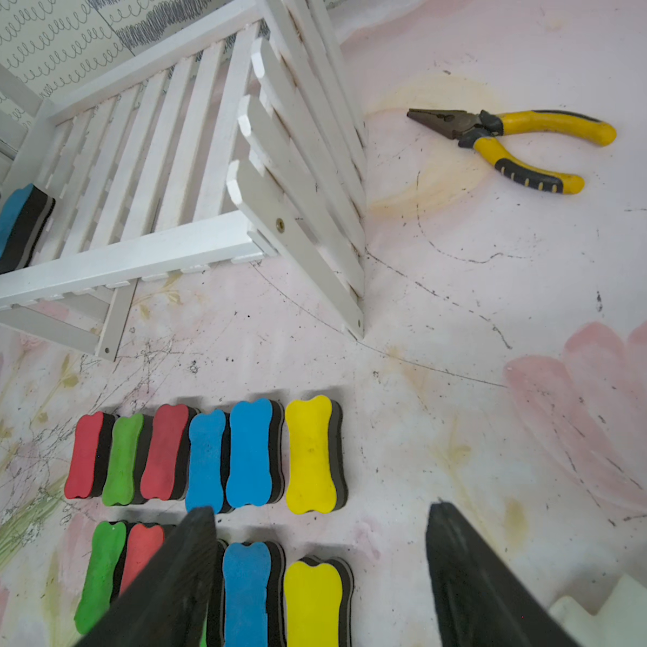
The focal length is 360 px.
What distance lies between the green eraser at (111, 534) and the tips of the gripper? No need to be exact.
about 287 millimeters

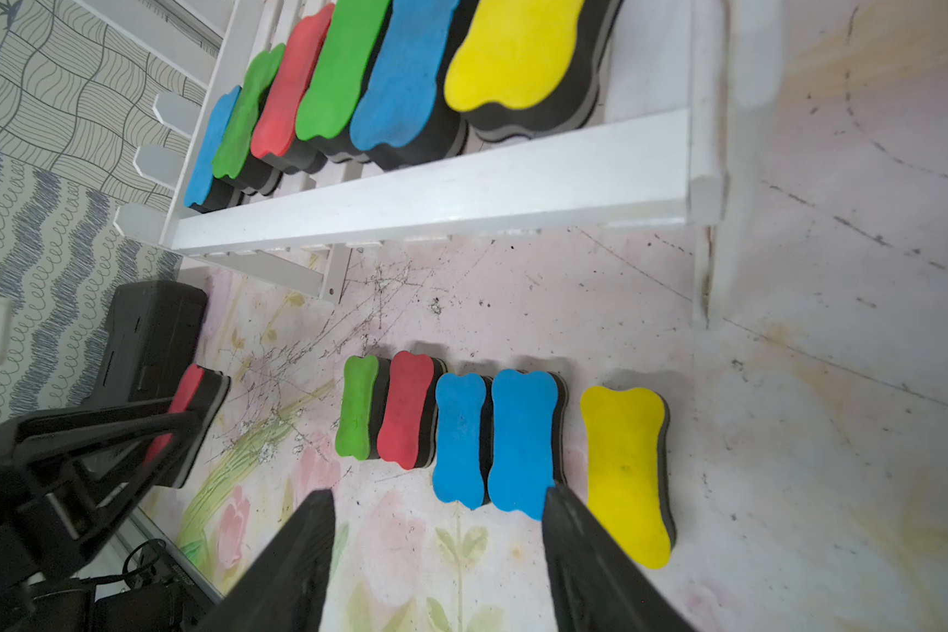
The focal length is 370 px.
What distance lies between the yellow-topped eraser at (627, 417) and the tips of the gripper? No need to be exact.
about 122 millimeters

